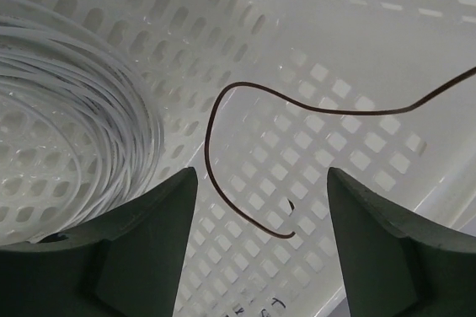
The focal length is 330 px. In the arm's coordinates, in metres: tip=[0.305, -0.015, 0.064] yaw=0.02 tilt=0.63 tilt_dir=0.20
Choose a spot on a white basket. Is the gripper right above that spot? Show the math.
White basket: pixel (361, 18)
Going straight down, the gripper lands at: (209, 117)
Error right in the image ≈ 0.052 m
Error up in the image ≈ 0.057 m
Image right, in the arm's axes = (cos(yaw), sin(yaw)) = (cos(0.02), sin(0.02)) = (1.000, 0.020)
Image up, in the arm's axes = (-sin(yaw), cos(yaw)) = (-0.020, 1.000)
Move = error right × image right + error up × image up = 0.052 × (1.000, 0.020) + 0.057 × (-0.020, 1.000) = (0.051, 0.058) m
Target = tip + move = (0.305, -0.015) + (0.051, 0.058) = (0.356, 0.043) m
Length of the move = √(0.051² + 0.058²) = 0.077 m
Lined up (within 0.02 m)? 0.077 ≥ 0.02, so no
